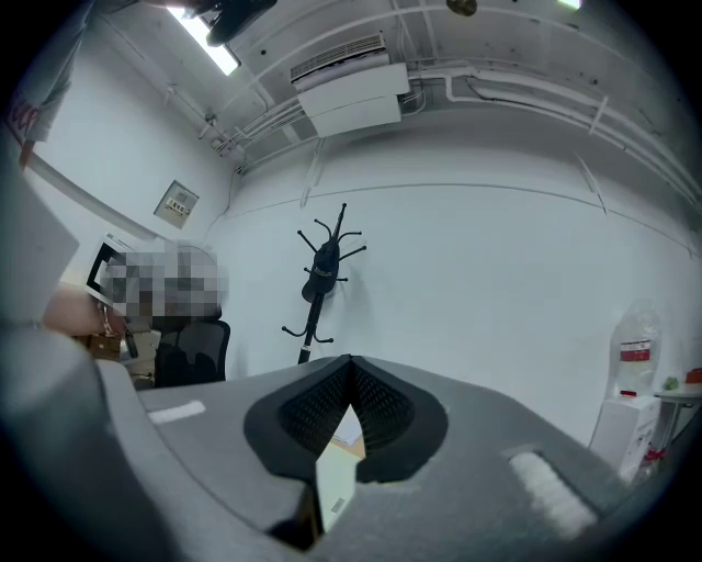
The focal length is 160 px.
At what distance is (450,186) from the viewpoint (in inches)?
36.04

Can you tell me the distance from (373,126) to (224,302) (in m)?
2.451

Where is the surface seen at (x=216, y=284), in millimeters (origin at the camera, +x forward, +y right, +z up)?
(1344, -1304, -79)

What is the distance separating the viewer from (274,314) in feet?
3.549

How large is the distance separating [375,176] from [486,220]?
84.9cm

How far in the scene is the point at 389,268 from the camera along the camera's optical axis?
894 mm

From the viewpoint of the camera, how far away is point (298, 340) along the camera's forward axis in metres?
0.949

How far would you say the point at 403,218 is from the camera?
0.962 metres

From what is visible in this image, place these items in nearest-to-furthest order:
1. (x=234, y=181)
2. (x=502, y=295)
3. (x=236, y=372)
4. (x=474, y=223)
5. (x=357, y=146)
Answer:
(x=502, y=295)
(x=474, y=223)
(x=236, y=372)
(x=357, y=146)
(x=234, y=181)

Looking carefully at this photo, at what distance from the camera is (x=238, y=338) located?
114.9 cm

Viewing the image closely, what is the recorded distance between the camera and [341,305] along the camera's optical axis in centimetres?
92.6

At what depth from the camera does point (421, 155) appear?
1.092 metres

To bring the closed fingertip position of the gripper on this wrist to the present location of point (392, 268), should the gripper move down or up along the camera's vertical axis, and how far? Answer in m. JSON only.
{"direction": "up", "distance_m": 0.099}

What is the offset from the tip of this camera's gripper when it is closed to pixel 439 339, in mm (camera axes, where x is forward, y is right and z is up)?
(584, 414, -240)

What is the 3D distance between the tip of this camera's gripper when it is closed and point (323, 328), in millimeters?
862

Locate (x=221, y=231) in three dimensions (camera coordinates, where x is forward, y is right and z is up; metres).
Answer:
(1.922, -1.822, 0.638)

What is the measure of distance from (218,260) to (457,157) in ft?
8.500

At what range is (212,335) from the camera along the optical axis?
847mm

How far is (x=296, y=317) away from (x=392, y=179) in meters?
1.178

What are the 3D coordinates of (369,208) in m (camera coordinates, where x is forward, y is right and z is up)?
(1.085, 0.120, 0.472)

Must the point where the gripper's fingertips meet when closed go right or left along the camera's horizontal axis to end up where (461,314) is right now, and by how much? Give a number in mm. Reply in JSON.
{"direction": "right", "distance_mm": 523}

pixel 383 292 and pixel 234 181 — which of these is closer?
pixel 383 292

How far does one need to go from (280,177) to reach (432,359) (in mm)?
2260

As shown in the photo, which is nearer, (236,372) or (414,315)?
(414,315)

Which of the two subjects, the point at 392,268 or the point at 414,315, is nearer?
the point at 414,315

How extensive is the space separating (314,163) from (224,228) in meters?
1.526

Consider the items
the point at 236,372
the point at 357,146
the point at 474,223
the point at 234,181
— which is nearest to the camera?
the point at 474,223
